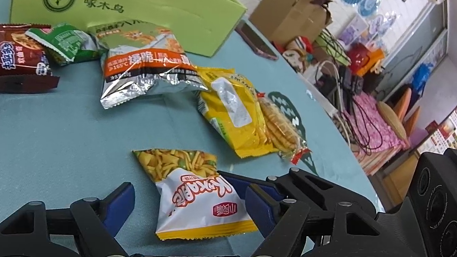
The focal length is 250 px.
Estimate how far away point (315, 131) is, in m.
0.395
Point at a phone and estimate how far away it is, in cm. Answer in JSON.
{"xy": [246, 31], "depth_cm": 54.0}
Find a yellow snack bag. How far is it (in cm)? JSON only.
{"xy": [230, 105], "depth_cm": 24.8}
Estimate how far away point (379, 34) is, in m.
1.367
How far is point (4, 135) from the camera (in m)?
0.140
